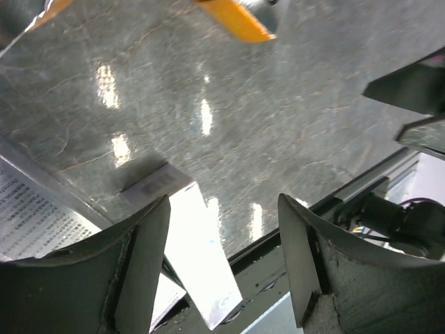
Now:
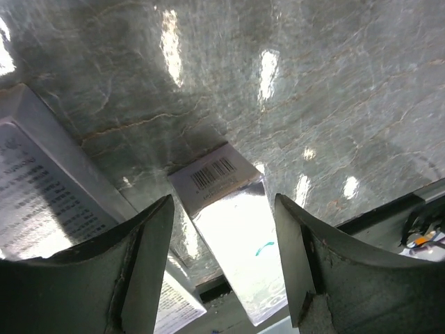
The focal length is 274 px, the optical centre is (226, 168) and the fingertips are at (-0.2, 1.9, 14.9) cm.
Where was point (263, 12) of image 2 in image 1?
[178, 72]
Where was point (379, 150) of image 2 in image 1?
[291, 162]
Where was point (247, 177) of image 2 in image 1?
[185, 184]
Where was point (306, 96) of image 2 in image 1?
[222, 127]
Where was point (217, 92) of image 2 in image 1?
[152, 130]
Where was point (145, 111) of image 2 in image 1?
[97, 150]
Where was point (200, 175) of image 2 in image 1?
[147, 187]
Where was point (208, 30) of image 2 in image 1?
[139, 88]
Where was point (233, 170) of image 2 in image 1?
[173, 180]
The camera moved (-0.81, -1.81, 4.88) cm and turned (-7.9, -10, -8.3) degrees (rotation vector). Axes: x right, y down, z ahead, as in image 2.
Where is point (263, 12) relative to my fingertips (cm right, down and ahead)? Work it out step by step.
Match in image 1: (178, 72)
Lens distortion: small, but the shift is too small to rely on once the turn is undone
Depth by eye ≈ 13.7 cm
Right of the camera = (x − centre x) × depth / focal length = (263 − 226) × 13.7 / 274 = 1.8 cm
Down from the camera = (y − centre y) × depth / focal length = (12 − 168) × 13.7 / 274 = -7.8 cm
From the fingertips = (right, down, depth) − fingertips = (1.8, -7.8, 13.7) − (-0.2, 1.9, 14.9) = (2.0, -9.7, -1.2) cm
Between the fingers? no
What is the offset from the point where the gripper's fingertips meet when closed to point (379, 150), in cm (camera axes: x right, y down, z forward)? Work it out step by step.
Match in image 1: (291, 162)
Lens distortion: small
Corrected for the turn = (291, 162) rotated by (7.9, 10, 8.3) degrees = (348, 136)
Disparity in x = 348 − 379 = -31 px
Pixels from centre = 348 − 226 = 122 px
Depth = (focal length × move right − pixels from centre × move ahead) / disparity = (274 × (-0.81) − 122 × 4.88) / (-31) = (-221.94 − 595.36) / (-31) = -817.3 / (-31) = 26.4 cm
Right of the camera ≈ 14.9 cm
Down from the camera ≈ -1.7 cm
From the fingertips = (right, down, depth) − fingertips = (14.9, -1.7, 26.4) − (-0.2, 1.9, 14.9) = (15.1, -3.6, 11.5) cm
Between the fingers? no
